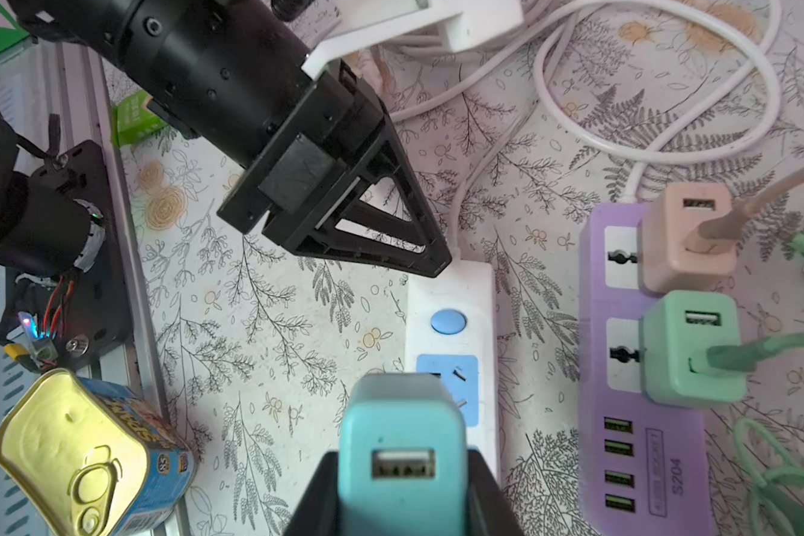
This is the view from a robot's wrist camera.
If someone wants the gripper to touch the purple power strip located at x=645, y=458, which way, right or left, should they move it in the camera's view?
Right.
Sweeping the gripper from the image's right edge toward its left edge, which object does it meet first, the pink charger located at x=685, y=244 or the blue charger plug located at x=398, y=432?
The pink charger.
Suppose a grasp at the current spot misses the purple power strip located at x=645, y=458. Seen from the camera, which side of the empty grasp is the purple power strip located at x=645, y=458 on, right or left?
Right.
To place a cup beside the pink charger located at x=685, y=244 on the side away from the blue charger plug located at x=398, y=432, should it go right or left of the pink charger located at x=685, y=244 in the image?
Right.
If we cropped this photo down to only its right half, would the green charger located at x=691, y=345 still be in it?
Yes.
